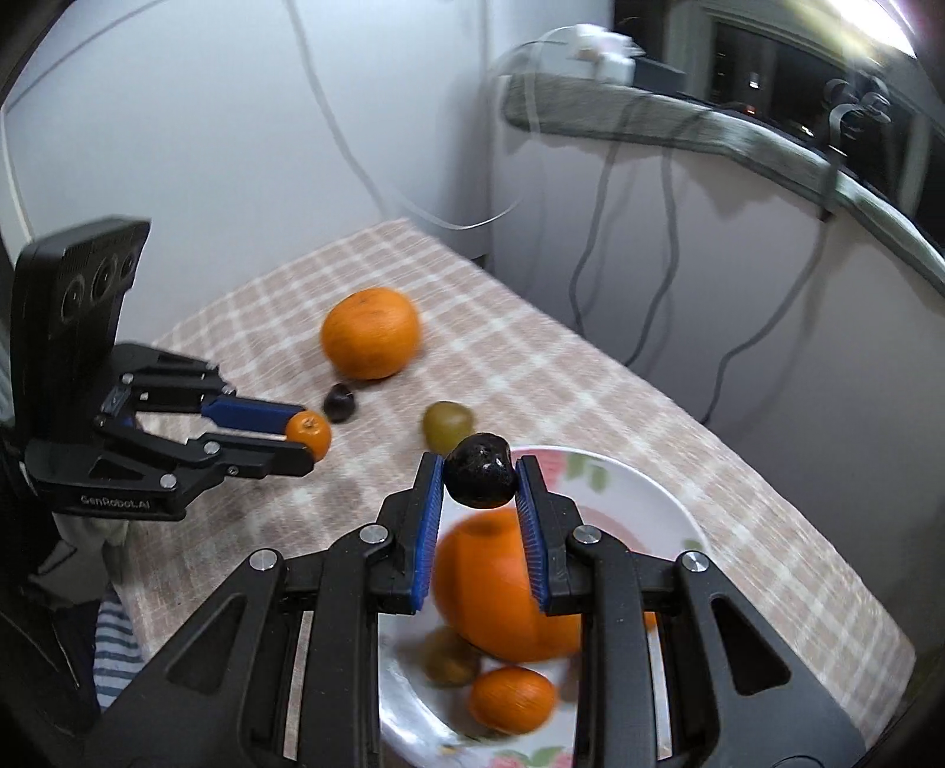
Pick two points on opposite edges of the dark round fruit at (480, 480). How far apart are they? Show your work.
Real size ≈ 2.4 cm
Endpoints: (470, 436), (487, 508)
Size in pixels = √((487 - 470)² + (508 - 436)²) = 74 px
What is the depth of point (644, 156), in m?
0.31
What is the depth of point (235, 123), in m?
0.25
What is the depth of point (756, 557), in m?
0.15
